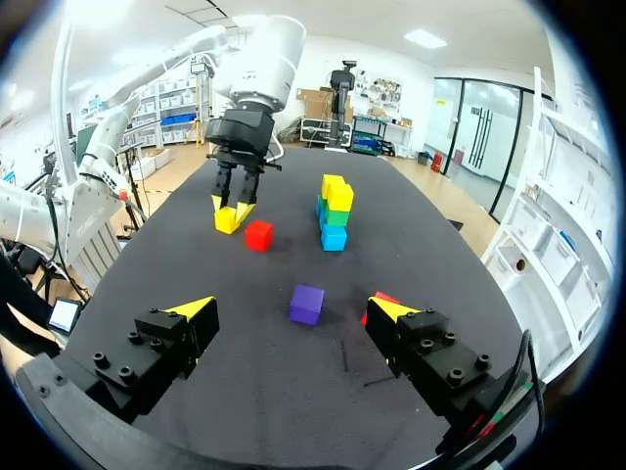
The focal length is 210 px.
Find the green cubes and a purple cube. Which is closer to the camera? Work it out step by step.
Green cubes: at (335, 215), depth ≈ 29.1 cm
Purple cube: at (306, 304), depth ≈ 19.2 cm
Compare the depths: 19.2 < 29.1
Closer: purple cube
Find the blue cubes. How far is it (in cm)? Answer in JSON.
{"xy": [333, 237], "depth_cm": 29.2}
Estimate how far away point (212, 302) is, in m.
0.097
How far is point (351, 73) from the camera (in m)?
2.036
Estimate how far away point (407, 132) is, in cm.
400.9
